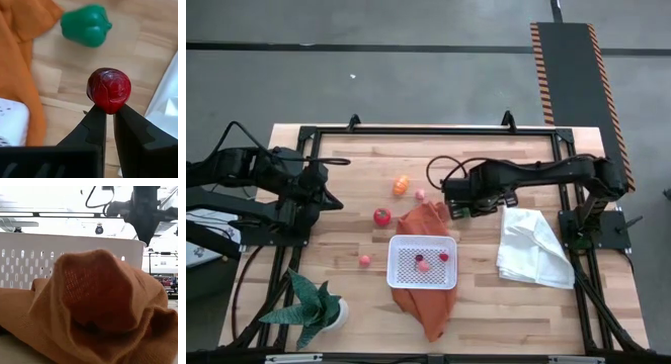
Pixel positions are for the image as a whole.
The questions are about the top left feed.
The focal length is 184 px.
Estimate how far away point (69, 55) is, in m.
0.24
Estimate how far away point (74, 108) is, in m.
0.26
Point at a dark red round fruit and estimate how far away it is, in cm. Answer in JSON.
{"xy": [108, 89], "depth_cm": 9.2}
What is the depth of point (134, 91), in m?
0.26
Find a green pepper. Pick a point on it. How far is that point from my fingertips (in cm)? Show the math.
Where the fingertips would meet: at (111, 107), depth ≈ 10.9 cm
Green pepper: at (86, 25), depth ≈ 19.5 cm
Forward = object depth - fingertip depth = 19.5 - 10.9 = 8.6 cm
Right of the fingertips ≈ -1.9 cm
Down from the fingertips ≈ -7.3 cm
Distance = √(forward² + right² + down²) = √(8.6² + (-1.9)² + (-7.3)²) = 11.4 cm
